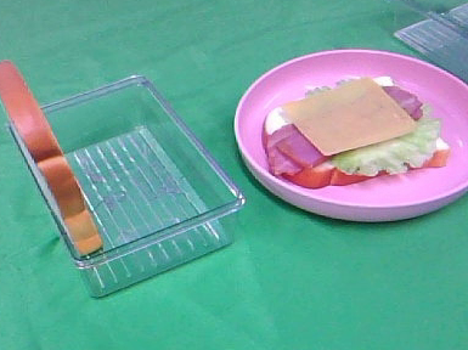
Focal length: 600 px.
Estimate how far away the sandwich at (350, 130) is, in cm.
49.1
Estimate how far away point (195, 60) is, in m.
0.642
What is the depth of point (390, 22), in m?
0.658
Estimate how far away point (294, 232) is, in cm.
47.3
